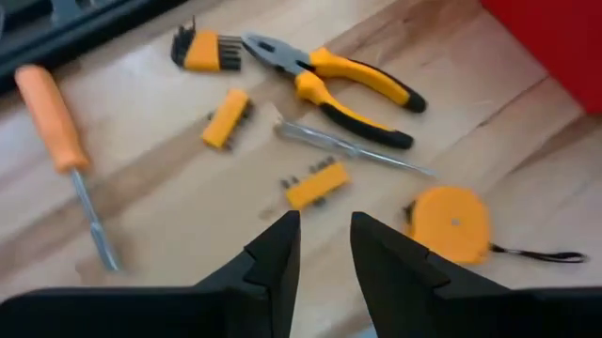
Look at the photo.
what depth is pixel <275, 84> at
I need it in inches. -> Estimated at 10.3 in.
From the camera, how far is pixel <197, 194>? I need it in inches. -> About 9.3 in from the camera.
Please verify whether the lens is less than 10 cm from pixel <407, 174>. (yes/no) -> no
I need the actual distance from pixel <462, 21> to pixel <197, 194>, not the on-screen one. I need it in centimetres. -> 29.0 cm
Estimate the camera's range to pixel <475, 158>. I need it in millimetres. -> 257 mm or so.
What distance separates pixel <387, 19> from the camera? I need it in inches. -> Roughly 11.2 in from the viewpoint.
